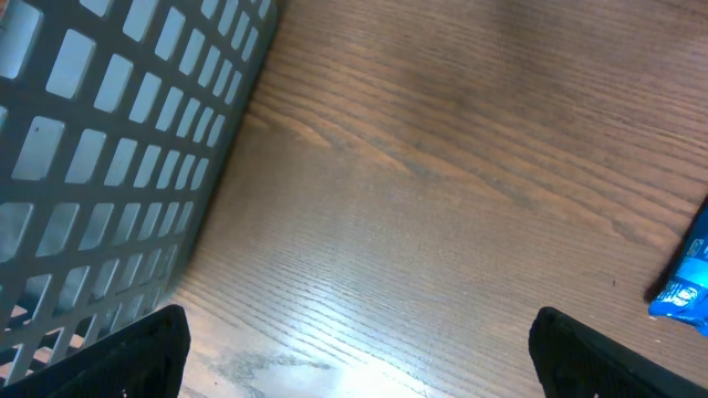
end effector tip to the blue packet distance	11.8 in
